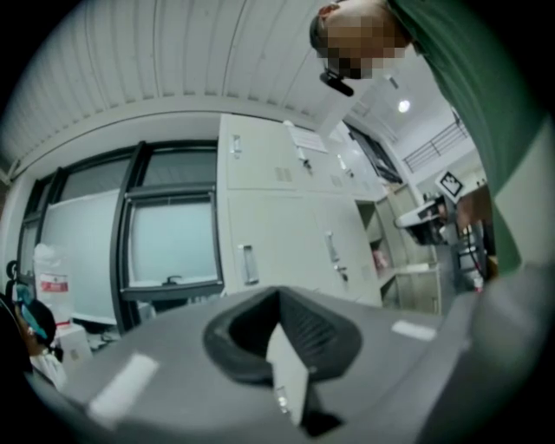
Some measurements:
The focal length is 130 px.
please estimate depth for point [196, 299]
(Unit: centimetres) 73.8 centimetres
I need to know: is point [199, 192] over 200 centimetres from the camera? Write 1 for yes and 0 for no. 0
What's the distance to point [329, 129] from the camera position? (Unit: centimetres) 155.8 centimetres
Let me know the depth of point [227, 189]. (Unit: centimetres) 36.6 centimetres
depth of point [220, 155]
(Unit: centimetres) 39.8 centimetres
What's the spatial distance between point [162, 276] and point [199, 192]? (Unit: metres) 0.719 metres
